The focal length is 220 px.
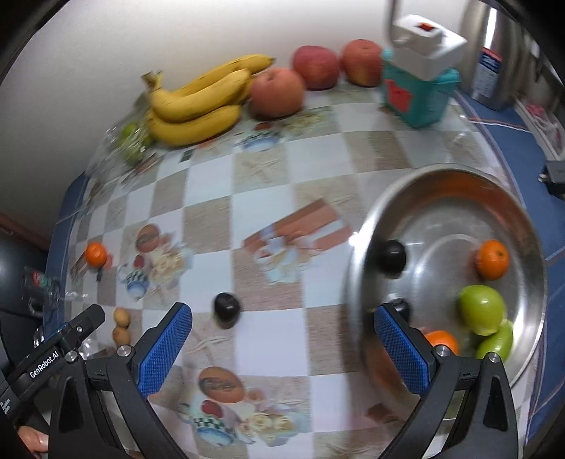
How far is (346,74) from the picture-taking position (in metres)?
0.242

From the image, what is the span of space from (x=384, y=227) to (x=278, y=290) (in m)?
0.105

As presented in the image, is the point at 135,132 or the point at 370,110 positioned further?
the point at 135,132

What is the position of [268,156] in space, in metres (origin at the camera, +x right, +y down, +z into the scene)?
(-0.015, -0.099, 0.235)

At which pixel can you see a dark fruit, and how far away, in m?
(392, 256), 0.155 m

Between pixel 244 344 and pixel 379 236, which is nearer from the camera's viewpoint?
pixel 379 236

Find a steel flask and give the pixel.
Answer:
(494, 53)

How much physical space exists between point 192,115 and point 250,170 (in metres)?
0.131

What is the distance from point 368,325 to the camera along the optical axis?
5.61 inches

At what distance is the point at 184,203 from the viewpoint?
0.245m

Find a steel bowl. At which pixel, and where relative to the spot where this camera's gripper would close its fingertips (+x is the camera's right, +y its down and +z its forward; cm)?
(458, 204), offset (17.7, -7.5, 3.2)

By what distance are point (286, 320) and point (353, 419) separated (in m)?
0.114

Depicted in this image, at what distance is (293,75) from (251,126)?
3.64 inches

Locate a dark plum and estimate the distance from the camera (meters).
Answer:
[226, 309], 0.175 meters

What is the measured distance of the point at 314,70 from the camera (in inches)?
8.83

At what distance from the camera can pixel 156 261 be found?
0.233 metres

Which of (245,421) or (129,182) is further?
(129,182)

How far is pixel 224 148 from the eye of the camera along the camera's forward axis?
257mm

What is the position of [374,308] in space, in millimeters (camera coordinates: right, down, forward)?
(74, 52, 155)

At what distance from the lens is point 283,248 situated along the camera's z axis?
7.83 inches

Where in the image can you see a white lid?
[430, 52]

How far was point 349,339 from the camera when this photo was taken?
0.161 metres
